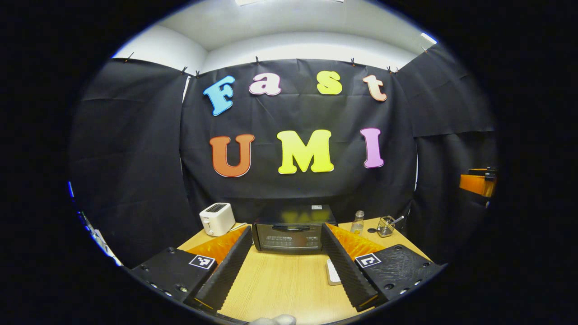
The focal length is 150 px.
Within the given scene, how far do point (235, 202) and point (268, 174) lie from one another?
0.294 m

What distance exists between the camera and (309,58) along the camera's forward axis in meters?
0.799

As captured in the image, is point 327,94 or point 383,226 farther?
point 327,94

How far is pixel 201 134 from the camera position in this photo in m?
0.818

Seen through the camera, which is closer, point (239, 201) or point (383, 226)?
point (383, 226)

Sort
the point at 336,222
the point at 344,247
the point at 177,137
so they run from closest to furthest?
1. the point at 344,247
2. the point at 336,222
3. the point at 177,137

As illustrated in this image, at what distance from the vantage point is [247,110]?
836 millimetres

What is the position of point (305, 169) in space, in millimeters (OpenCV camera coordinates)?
(104, 24, 845)

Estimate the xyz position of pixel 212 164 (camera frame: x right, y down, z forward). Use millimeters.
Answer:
(-485, -7, 839)

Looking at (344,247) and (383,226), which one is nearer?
(344,247)

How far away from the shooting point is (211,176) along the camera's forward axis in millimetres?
834

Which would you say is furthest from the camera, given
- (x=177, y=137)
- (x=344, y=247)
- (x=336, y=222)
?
(x=177, y=137)

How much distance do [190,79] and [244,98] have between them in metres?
0.603

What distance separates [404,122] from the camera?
714 mm

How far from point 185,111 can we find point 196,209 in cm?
82.1

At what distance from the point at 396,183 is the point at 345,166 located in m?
0.404

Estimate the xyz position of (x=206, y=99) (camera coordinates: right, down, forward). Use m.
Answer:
(-0.595, -0.548, 0.829)

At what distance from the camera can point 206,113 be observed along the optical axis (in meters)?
0.830

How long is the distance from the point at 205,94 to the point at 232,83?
0.736 feet

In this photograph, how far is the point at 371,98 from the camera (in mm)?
767

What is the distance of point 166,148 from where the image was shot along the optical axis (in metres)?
0.648

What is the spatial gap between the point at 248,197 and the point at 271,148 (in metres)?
0.365

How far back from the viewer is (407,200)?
0.718m
